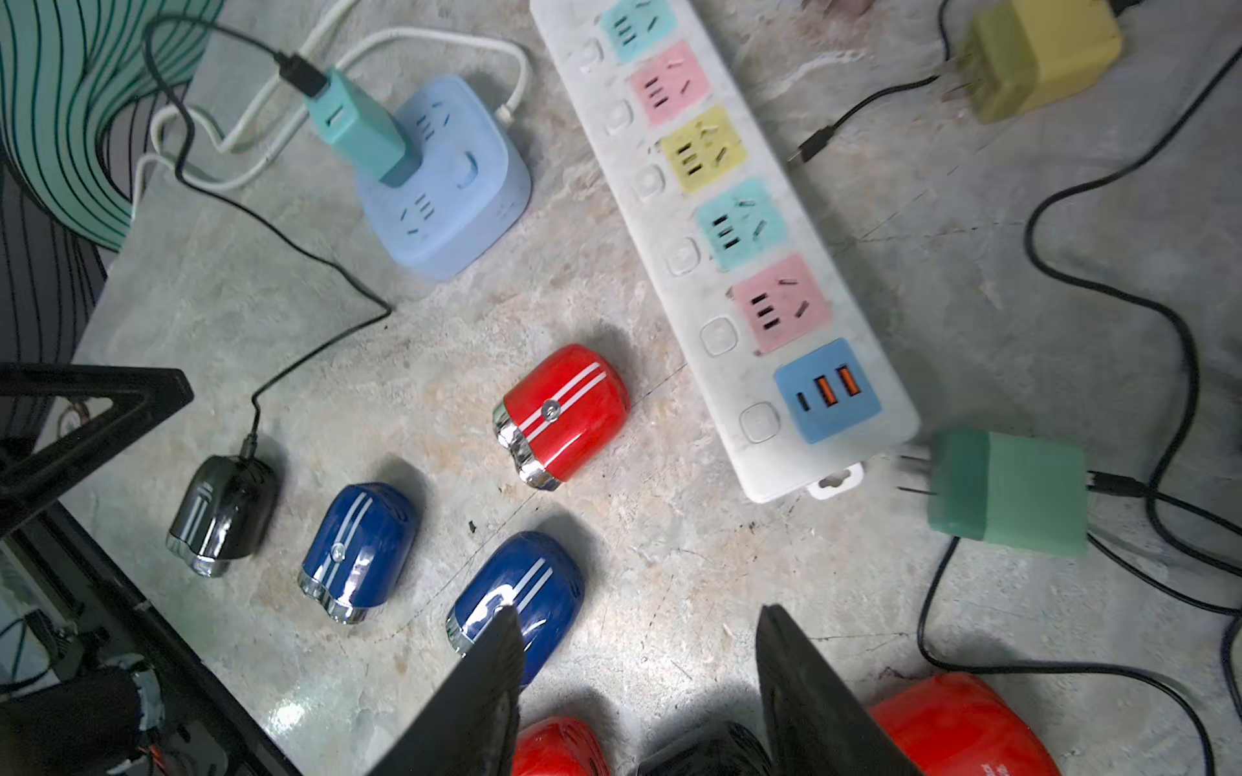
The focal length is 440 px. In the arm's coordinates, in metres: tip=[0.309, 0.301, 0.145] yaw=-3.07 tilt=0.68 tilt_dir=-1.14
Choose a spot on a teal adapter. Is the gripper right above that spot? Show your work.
Teal adapter: pixel (354, 129)
Going straight down, the gripper lands at: (705, 533)
Gap right in the picture ≈ -0.170 m
Gap up in the picture ≈ 0.195 m
Picture right, in the arm's axes = (cos(yaw), sin(yaw)) = (cos(-3.07), sin(-3.07)) = (-0.997, -0.072)
Picture up, in the arm's axes = (-sin(yaw), cos(yaw)) = (0.072, -0.997)
Move = gap right × picture right + gap up × picture up = -0.170 × (-0.997, -0.072) + 0.195 × (0.072, -0.997) = (0.184, -0.182) m
Target = tip + move = (0.309, 0.301) + (0.184, -0.182) = (0.493, 0.119) m
Length of the move = √(0.184² + (-0.182)²) = 0.259 m
Lined up (within 0.02 m)? 0.259 ≥ 0.02, so no
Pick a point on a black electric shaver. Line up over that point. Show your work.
Black electric shaver: pixel (221, 513)
Going straight down, the gripper lands at: (705, 533)
Gap right in the picture ≈ -0.314 m
Gap up in the picture ≈ 0.001 m
Picture right, in the arm's axes = (cos(yaw), sin(yaw)) = (cos(-3.07), sin(-3.07)) = (-0.997, -0.072)
Picture up, in the arm's axes = (-sin(yaw), cos(yaw)) = (0.072, -0.997)
Move = gap right × picture right + gap up × picture up = -0.314 × (-0.997, -0.072) + 0.001 × (0.072, -0.997) = (0.313, 0.022) m
Target = tip + move = (0.309, 0.301) + (0.313, 0.022) = (0.622, 0.323) m
Length of the move = √(0.313² + 0.022²) = 0.314 m
Lined up before moving (within 0.02 m)? 0.314 ≥ 0.02, so no
